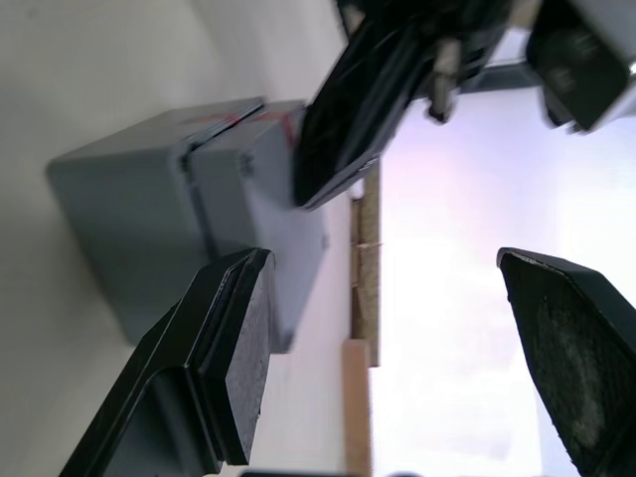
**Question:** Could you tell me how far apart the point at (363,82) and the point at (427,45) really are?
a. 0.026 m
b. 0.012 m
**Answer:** a

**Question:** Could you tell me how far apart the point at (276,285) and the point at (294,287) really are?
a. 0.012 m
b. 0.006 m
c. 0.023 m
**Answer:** c

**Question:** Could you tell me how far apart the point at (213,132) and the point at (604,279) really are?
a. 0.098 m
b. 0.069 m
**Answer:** a

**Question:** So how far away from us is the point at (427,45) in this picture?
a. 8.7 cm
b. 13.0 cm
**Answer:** b

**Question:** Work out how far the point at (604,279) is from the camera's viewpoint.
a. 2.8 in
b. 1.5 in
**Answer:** a

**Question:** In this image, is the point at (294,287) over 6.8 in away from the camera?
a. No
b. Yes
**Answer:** a

